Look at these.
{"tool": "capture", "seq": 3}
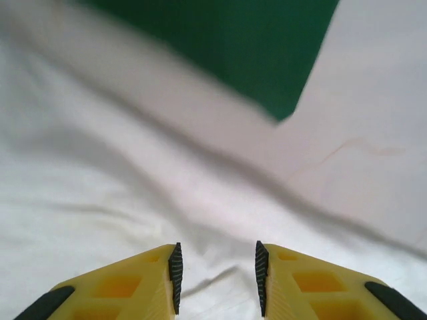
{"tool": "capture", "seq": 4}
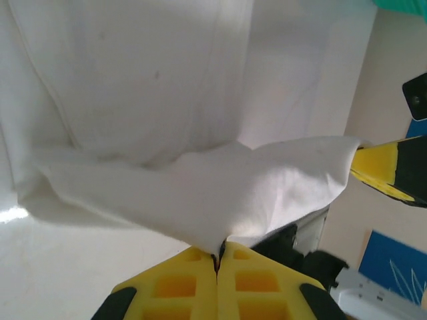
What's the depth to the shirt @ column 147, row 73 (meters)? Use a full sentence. In camera coordinates, the shirt @ column 147, row 73 has a depth of 0.248 m.
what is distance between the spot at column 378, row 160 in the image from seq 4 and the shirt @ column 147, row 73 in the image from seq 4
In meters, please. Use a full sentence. As the crow flies, the spot at column 378, row 160 in the image from seq 4 to the shirt @ column 147, row 73 in the image from seq 4 is 0.221 m.
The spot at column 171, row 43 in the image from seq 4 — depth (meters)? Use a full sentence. From where the picture was taken, the spot at column 171, row 43 in the image from seq 4 is about 0.256 m away.
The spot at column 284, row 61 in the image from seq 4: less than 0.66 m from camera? Yes.
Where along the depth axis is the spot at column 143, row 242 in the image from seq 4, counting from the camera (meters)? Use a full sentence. From the look of it, the spot at column 143, row 242 in the image from seq 4 is 0.311 m from the camera.
